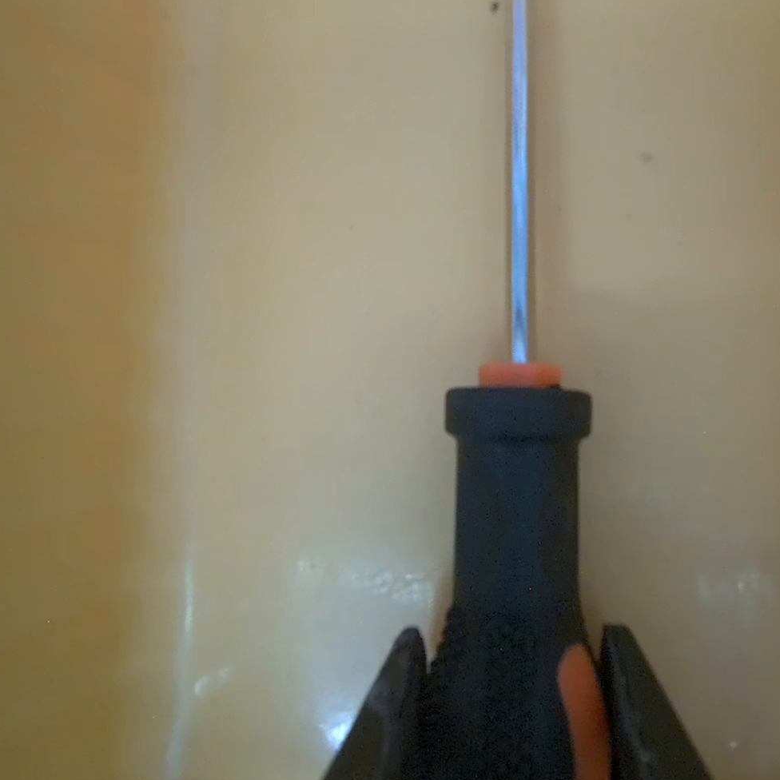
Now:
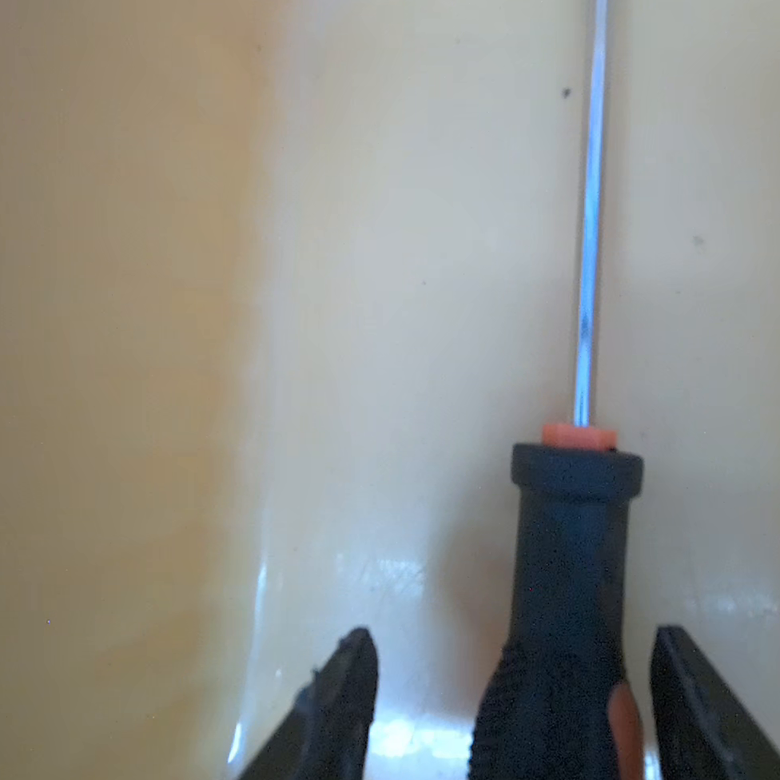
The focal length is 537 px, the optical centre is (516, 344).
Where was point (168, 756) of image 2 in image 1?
[88, 762]
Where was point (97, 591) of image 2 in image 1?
out of view
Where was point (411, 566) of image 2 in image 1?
[353, 538]
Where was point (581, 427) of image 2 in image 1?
[520, 363]
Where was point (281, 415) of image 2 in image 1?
[203, 383]
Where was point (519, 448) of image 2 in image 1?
[452, 393]
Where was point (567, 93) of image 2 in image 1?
[494, 8]
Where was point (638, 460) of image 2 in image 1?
[586, 397]
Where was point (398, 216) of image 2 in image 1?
[318, 157]
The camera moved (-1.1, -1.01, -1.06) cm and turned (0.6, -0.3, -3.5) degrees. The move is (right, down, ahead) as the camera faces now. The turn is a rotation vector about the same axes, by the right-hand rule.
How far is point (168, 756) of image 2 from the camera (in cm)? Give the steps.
Match in image 1: (88, 762)
Lens distortion: small, but non-square pixels can throw off triangulation
Depth by eye ≈ 10.5 cm
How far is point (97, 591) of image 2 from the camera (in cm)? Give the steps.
Match in image 1: out of view, so can't triangulate
Depth by eye ≈ 9.1 cm
